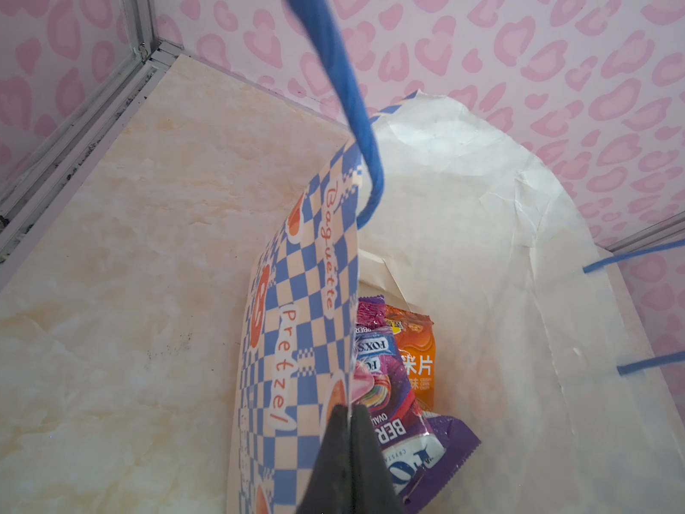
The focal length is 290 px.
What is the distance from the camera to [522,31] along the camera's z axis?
44.2cm

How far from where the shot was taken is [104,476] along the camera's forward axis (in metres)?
0.250

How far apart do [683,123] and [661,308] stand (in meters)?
0.421

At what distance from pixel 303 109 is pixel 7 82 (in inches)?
15.35

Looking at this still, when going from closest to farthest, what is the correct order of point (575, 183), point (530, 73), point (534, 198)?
1. point (534, 198)
2. point (530, 73)
3. point (575, 183)

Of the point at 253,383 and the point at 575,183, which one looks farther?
the point at 575,183

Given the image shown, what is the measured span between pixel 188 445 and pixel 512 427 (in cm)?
28.8

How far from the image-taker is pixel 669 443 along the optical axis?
0.144m

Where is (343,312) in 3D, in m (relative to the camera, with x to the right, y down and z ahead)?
(0.001, 0.017, 0.097)

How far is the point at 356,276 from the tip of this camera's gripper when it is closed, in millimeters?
45

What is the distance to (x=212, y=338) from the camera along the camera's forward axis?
0.325 m

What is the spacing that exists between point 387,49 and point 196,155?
1.151ft

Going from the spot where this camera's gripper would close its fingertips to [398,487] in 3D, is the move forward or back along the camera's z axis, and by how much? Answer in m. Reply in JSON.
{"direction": "forward", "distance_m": 0.122}

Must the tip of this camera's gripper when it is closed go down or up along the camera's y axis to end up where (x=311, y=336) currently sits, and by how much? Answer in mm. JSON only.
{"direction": "up", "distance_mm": 20}

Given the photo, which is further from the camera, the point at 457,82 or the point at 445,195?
the point at 457,82

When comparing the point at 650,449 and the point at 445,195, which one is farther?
the point at 445,195

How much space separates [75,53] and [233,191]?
0.882ft

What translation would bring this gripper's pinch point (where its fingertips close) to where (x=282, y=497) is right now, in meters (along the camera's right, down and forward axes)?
(-0.027, 0.045, 0.029)

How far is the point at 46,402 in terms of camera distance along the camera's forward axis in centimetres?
25.6

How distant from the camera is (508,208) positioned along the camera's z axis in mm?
254

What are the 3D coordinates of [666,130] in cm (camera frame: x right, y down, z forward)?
(61.8, -22.5, 53.5)

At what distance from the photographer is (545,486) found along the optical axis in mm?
185

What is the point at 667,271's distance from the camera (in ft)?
2.295

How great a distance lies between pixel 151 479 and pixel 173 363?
9.3 cm

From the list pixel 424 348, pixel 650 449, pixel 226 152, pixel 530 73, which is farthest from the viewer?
pixel 530 73

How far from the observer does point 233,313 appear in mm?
345

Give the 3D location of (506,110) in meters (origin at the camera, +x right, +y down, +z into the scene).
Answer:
(0.313, -0.261, 0.541)
